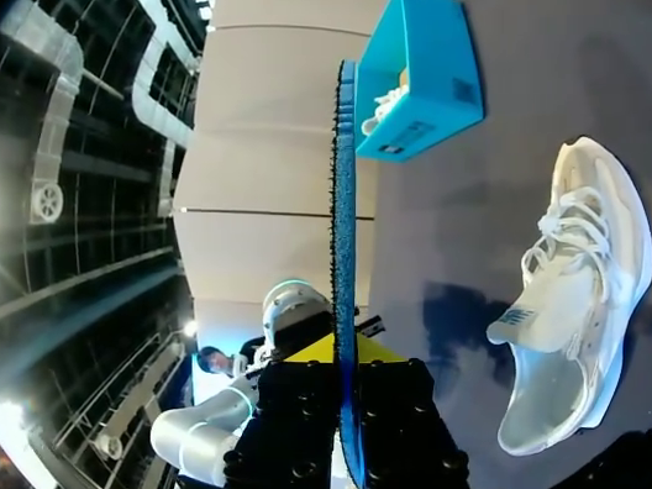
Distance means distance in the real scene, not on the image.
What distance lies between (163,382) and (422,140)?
7265mm

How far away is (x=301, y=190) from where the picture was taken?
1676mm

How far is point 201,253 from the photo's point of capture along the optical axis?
1.708 meters

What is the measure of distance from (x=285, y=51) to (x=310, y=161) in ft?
2.847

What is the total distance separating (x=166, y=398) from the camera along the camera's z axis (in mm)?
4663

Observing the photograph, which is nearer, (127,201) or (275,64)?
(275,64)

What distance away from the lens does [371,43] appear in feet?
1.684

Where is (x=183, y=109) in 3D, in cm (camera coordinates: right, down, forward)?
(-361.7, -329.6, 511.9)

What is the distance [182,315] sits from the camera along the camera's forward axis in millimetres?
6171

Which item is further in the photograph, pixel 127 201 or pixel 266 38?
pixel 127 201

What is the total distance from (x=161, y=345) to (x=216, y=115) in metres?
6.180

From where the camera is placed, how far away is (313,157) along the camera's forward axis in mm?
1711

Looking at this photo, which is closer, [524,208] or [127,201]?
[524,208]

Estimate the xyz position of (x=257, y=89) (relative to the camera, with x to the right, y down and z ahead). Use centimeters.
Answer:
(-50.9, -109.3, 157.1)

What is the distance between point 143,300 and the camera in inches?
189.20

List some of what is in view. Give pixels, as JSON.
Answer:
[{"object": "thin blue-edged insole", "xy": [342, 209]}, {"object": "shoe", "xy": [583, 294]}]

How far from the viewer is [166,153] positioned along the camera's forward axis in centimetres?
512.2

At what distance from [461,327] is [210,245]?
5.448ft
